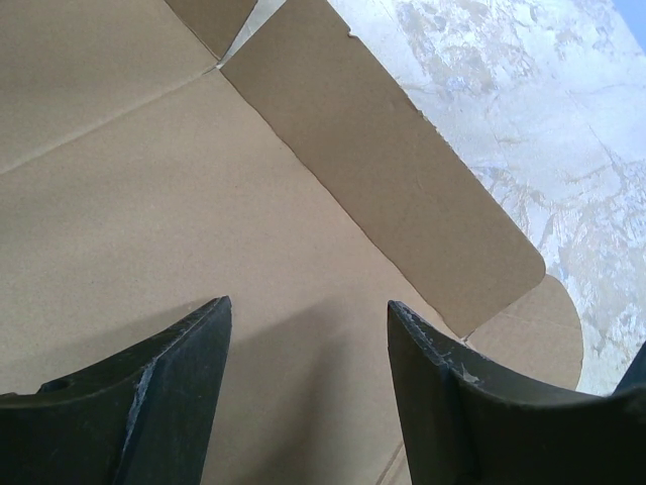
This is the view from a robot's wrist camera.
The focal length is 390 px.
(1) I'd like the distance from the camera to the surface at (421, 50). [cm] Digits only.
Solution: 26.5
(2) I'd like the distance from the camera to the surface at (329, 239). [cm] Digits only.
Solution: 18.5
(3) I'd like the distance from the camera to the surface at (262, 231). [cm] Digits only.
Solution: 17.1
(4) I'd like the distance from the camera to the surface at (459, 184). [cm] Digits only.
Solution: 16.4
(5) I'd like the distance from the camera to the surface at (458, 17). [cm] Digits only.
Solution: 30.0
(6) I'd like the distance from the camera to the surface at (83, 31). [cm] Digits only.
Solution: 16.2
